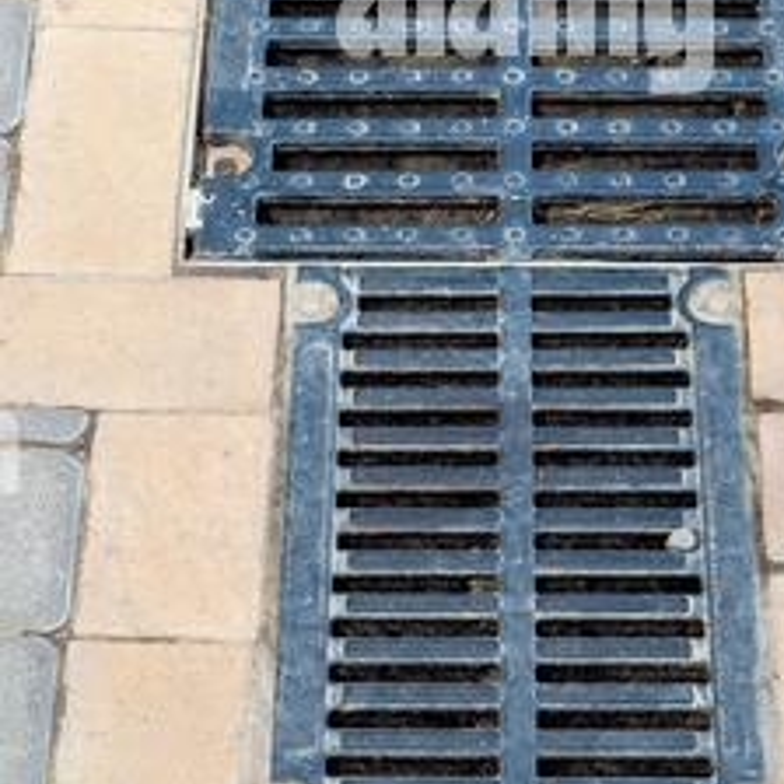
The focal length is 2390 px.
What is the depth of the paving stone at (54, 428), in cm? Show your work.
Edges: (5, 418), (91, 424)
Real size ≈ 10.6 cm
Size in the image = √((91 - 5)² + (424 - 418)²) = 86 px
Depth = focal length × real size / size in the image = 2390 × 10.6 / 86 = 294.6 cm
